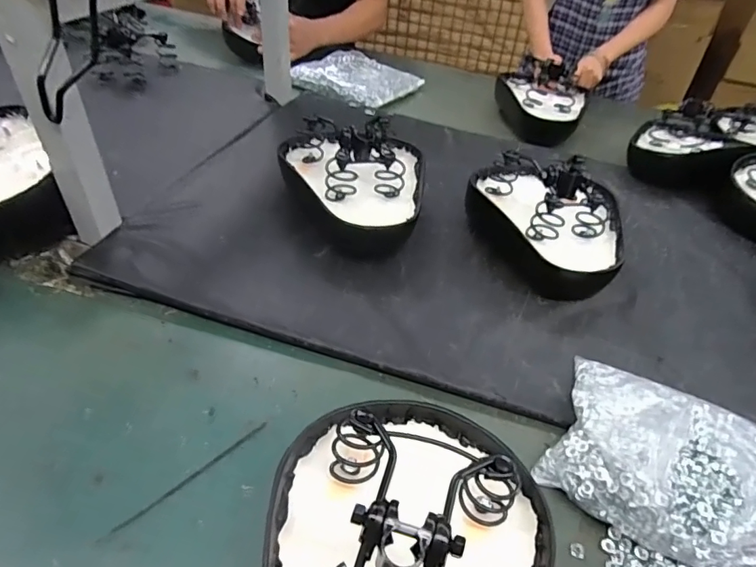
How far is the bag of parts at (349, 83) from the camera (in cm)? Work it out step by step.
Edge pixels: (290, 70), (424, 83)
Actual span ≈ 32.3 cm
Apparent span = √((424 − 290)² + (83 − 70)²) = 135 px
Focal length ≈ 490 px
Distance from the camera = focal length × actual span ÷ apparent span = 490 × 32.3 ÷ 135 = 117.2 cm
